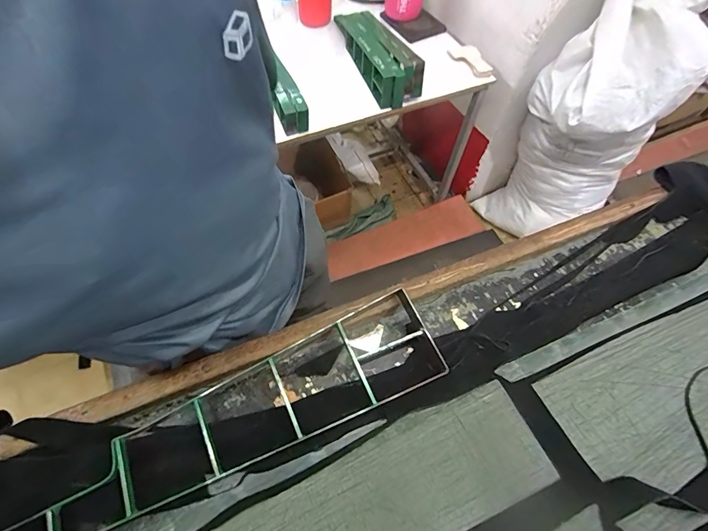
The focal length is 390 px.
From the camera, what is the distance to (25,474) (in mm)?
397

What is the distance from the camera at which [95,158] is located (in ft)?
0.598

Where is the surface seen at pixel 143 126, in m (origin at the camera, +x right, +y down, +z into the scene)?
(-0.112, -0.074, 0.201)

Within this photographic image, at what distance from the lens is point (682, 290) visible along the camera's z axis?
54.3 cm

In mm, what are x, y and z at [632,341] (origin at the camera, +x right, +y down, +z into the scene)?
(339, 92, 500)

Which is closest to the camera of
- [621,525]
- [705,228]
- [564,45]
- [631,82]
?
[621,525]

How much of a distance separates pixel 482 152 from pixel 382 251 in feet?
1.923

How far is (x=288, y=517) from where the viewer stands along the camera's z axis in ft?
1.270

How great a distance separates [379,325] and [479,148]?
1.355 metres

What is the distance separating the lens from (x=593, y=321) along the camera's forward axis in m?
0.523

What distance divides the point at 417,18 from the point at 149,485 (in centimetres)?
153.1

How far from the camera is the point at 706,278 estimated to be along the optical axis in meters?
0.555

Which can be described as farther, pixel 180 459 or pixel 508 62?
pixel 508 62

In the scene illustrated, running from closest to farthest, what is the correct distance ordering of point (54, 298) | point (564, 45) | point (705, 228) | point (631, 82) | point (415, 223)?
point (54, 298)
point (705, 228)
point (631, 82)
point (564, 45)
point (415, 223)

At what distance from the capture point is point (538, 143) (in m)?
1.468

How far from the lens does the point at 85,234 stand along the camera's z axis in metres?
0.191

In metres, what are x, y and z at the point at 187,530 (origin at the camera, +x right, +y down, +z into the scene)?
(-0.159, 0.252, 0.375)

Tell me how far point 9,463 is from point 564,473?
576 mm

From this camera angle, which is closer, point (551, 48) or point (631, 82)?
point (631, 82)

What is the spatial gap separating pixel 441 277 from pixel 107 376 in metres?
1.368

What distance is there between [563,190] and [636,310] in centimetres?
118.0

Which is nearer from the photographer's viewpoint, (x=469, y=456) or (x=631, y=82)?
(x=469, y=456)

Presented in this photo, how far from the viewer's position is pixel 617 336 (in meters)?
0.503
